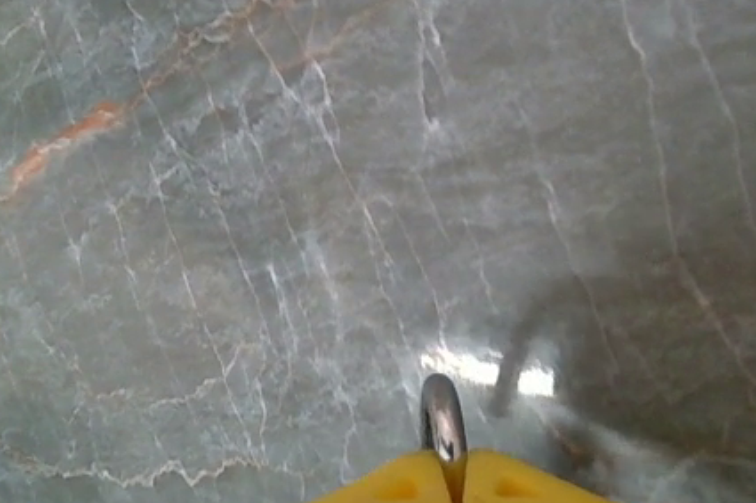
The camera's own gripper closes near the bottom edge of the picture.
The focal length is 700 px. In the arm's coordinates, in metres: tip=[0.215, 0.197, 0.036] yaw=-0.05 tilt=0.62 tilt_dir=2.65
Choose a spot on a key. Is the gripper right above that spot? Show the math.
Key: at (443, 418)
Spot straight below the gripper: (536, 422)
Gap right in the image ≈ -0.005 m
Gap up in the image ≈ 0.007 m
Image right, in the arm's axes = (cos(yaw), sin(yaw)) = (cos(-0.05), sin(-0.05)) = (0.999, -0.050)
Image up, in the arm's axes = (-sin(yaw), cos(yaw)) = (0.050, 0.999)
Move = gap right × image right + gap up × image up = -0.005 × (0.999, -0.050) + 0.007 × (0.050, 0.999) = (-0.005, 0.007) m
Goal = tip + move = (0.215, 0.197) + (-0.005, 0.007) = (0.210, 0.204) m
Distance to move = √((-0.005)² + 0.007²) = 0.009 m
Lined up (within 0.02 m)? 0.009 < 0.02, so yes
